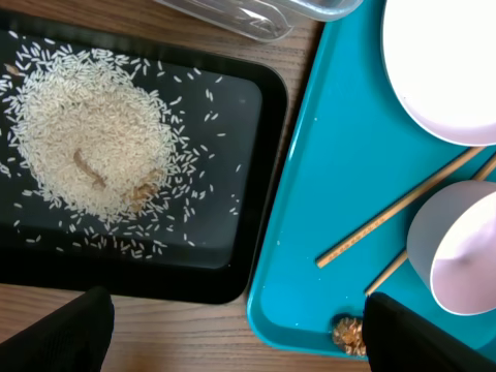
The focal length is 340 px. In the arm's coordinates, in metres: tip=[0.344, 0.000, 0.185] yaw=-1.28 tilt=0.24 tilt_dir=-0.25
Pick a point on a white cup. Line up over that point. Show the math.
White cup: at (485, 226)
Spot straight below the gripper: (211, 170)
Offset right in the picture ≈ 0.260 m
Offset up in the picture ≈ -0.057 m
Picture right, in the arm's axes = (cos(yaw), sin(yaw)) = (cos(-1.28), sin(-1.28)) = (0.287, -0.958)
Picture up, in the arm's axes = (-sin(yaw), cos(yaw)) = (0.958, 0.287)
Move = offset right × picture right + offset up × picture up = 0.260 × (0.287, -0.958) + (-0.057) × (0.958, 0.287) = (0.020, -0.265) m
Goal = tip + move = (0.344, 0.000) + (0.020, -0.265) = (0.364, -0.265) m
Distance to move = √(0.020² + (-0.265)²) = 0.266 m
Lined up before the move (within 0.02 m)? 0.266 ≥ 0.02, so no
